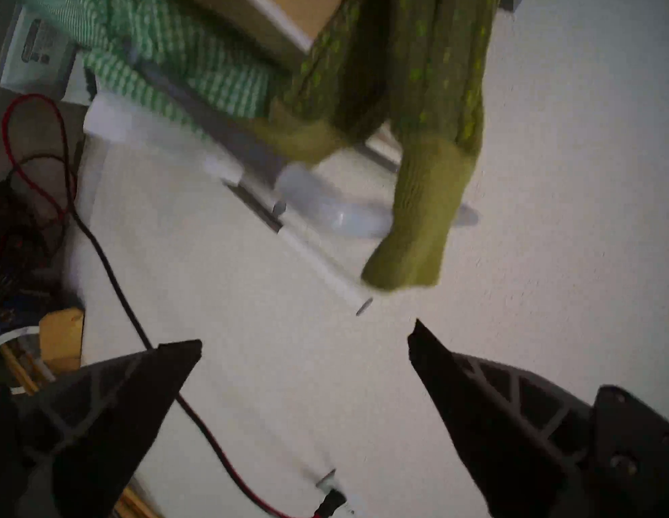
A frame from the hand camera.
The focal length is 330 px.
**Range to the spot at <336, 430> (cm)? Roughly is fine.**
Roughly 50 cm.

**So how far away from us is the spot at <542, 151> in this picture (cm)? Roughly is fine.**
Roughly 33 cm.

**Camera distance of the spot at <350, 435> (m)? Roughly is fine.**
Roughly 0.48 m.

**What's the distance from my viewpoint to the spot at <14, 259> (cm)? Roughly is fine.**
Roughly 76 cm.

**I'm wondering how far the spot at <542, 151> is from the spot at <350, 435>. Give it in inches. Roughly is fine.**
Roughly 18 in.

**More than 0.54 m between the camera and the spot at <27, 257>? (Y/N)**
Y.

